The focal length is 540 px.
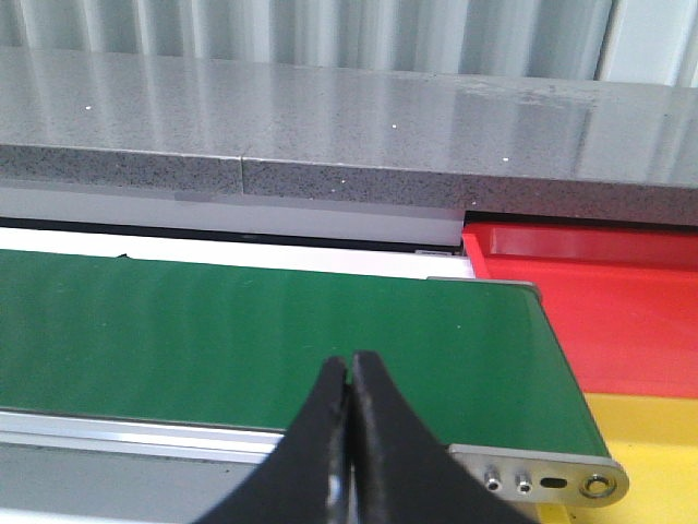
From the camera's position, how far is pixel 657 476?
1.038 ft

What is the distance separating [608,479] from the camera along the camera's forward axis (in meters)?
0.24

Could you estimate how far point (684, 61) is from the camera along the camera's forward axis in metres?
0.94

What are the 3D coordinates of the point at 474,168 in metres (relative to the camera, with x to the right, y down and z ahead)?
(0.125, -0.078, 0.518)

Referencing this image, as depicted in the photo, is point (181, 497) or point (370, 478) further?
point (181, 497)

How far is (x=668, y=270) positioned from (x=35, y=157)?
0.63 m

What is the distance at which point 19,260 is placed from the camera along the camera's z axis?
1.236 ft

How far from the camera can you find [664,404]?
1.090 ft

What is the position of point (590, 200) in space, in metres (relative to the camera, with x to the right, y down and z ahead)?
(0.229, -0.046, 0.505)

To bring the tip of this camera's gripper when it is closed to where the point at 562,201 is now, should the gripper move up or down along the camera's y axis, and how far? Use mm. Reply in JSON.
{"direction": "up", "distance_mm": 77}

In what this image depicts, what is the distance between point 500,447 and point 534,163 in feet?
1.18

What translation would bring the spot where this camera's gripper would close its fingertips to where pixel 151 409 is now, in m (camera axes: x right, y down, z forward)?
(-0.096, 0.045, 0.143)

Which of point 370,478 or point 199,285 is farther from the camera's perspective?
point 199,285

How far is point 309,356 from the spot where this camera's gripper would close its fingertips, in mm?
184

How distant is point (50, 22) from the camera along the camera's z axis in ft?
3.21

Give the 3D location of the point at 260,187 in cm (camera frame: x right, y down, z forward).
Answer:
(-8.4, -6.1, 52.8)

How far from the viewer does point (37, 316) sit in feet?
1.05

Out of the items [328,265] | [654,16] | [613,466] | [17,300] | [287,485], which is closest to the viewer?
[287,485]

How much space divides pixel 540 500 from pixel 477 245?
303 mm

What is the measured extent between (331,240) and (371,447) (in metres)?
0.50

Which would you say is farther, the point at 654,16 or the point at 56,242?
the point at 654,16

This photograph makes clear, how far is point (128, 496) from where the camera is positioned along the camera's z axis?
0.905ft

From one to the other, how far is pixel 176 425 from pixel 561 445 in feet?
0.58

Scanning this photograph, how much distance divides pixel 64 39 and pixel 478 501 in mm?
1142

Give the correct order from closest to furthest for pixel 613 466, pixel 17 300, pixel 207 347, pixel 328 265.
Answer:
pixel 613 466 → pixel 207 347 → pixel 17 300 → pixel 328 265

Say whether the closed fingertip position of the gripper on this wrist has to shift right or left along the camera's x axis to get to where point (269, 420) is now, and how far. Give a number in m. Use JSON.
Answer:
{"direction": "left", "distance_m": 0.039}

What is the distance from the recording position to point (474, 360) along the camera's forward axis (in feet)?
0.98
